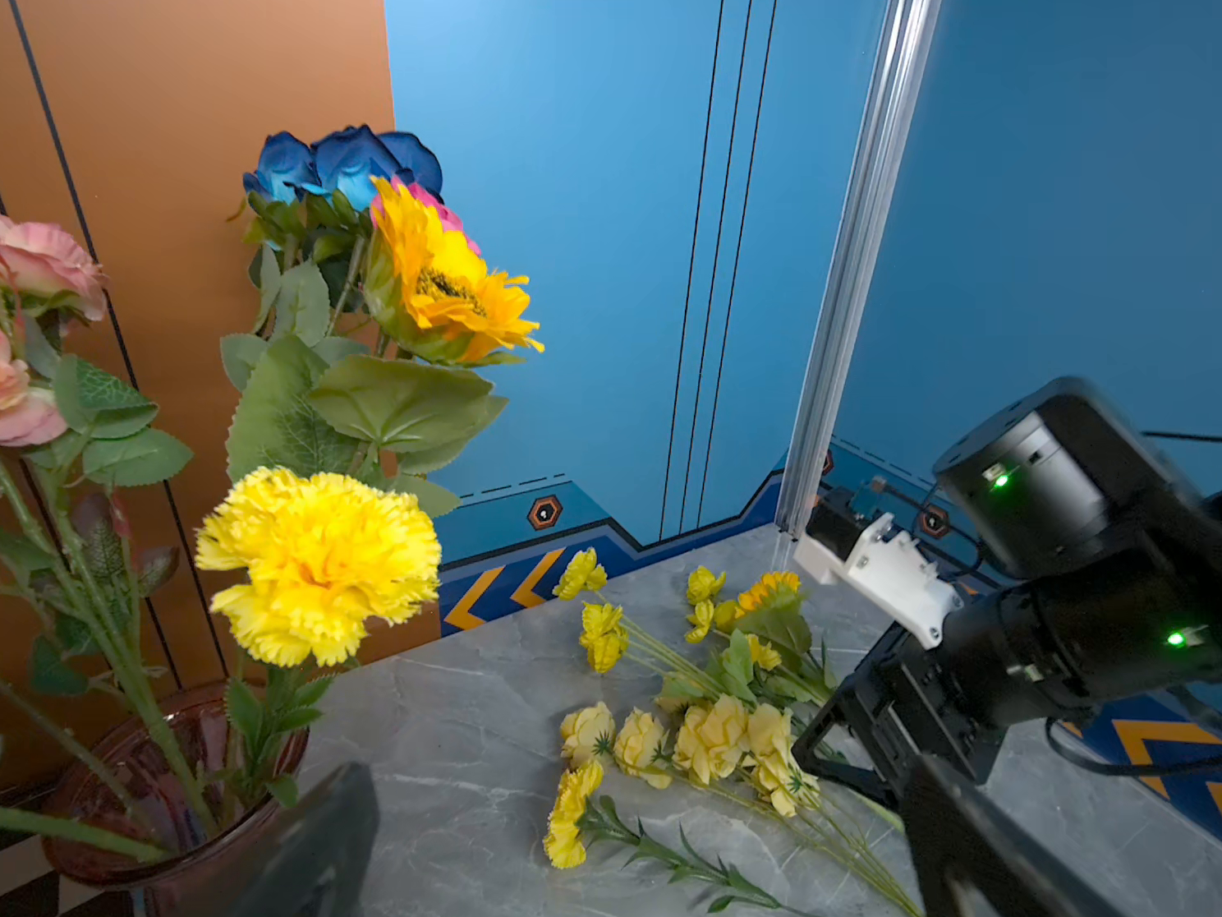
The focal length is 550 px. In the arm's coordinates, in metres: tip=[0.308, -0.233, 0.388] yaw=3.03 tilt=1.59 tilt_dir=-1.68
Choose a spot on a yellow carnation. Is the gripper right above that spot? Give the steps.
Yellow carnation: at (316, 565)
Going straight down, the gripper lands: below the image
Error right in the image ≈ -0.099 m
Error up in the image ≈ 0.079 m
Image right, in the arm's axes = (cos(yaw), sin(yaw)) = (cos(3.03), sin(3.03)) = (-0.994, 0.111)
Image up, in the arm's axes = (-sin(yaw), cos(yaw)) = (-0.111, -0.994)
Move = error right * image right + error up * image up = -0.099 * (-0.994, 0.111) + 0.079 * (-0.111, -0.994) = (0.090, -0.090) m
Goal = tip + move = (0.308, -0.233) + (0.090, -0.090) = (0.398, -0.323) m
Length of the move = sqrt(0.090^2 + (-0.090)^2) = 0.127 m
Lined up (within 0.02 m)? 0.127 >= 0.02, so no
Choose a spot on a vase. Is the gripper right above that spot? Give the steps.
Vase: at (129, 761)
Going straight down, the gripper lands: below the image
Error right in the image ≈ -0.230 m
Error up in the image ≈ 0.120 m
Image right, in the arm's axes = (cos(yaw), sin(yaw)) = (cos(3.03), sin(3.03)) = (-0.994, 0.111)
Image up, in the arm's axes = (-sin(yaw), cos(yaw)) = (-0.111, -0.994)
Move = error right * image right + error up * image up = -0.230 * (-0.994, 0.111) + 0.120 * (-0.111, -0.994) = (0.215, -0.145) m
Goal = tip + move = (0.308, -0.233) + (0.215, -0.145) = (0.523, -0.378) m
Length of the move = sqrt(0.215^2 + (-0.145)^2) = 0.259 m
Lined up (within 0.02 m)? 0.259 >= 0.02, so no
